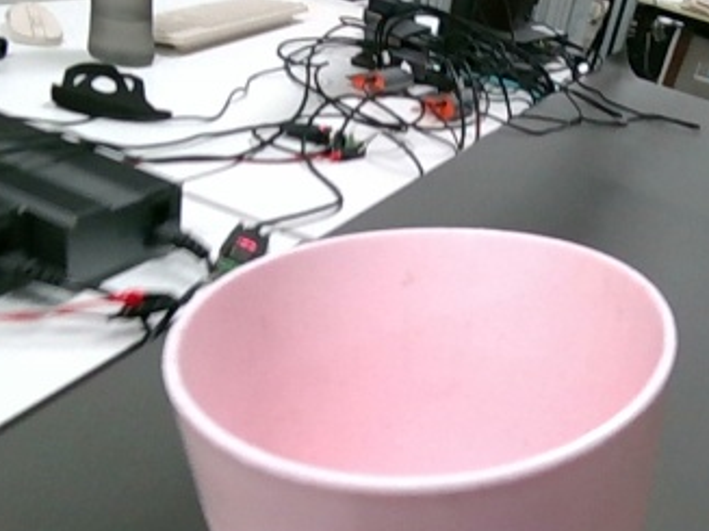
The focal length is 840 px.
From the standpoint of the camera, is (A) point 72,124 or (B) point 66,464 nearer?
(B) point 66,464

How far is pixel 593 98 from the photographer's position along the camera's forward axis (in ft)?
4.742

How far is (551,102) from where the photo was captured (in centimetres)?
137.5

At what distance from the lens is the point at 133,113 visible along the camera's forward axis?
3.268ft

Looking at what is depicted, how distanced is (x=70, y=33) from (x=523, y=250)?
3.991ft

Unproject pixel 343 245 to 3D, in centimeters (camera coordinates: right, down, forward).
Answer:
(-0.1, -0.3, 14.3)

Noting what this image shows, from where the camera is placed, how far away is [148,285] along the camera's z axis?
0.659 m

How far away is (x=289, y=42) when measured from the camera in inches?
55.97

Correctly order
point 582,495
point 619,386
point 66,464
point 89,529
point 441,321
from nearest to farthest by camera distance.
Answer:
point 582,495 < point 619,386 < point 441,321 < point 89,529 < point 66,464

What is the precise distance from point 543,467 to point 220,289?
0.203ft

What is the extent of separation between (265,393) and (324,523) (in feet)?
0.170

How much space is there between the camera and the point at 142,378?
0.559 meters

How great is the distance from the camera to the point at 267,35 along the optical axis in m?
1.461

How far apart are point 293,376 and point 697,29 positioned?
3.236 m

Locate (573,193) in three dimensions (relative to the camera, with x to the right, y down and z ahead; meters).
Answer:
(0.266, -0.088, 1.007)

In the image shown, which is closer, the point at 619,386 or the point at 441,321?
the point at 619,386

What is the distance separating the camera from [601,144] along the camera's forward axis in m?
1.226
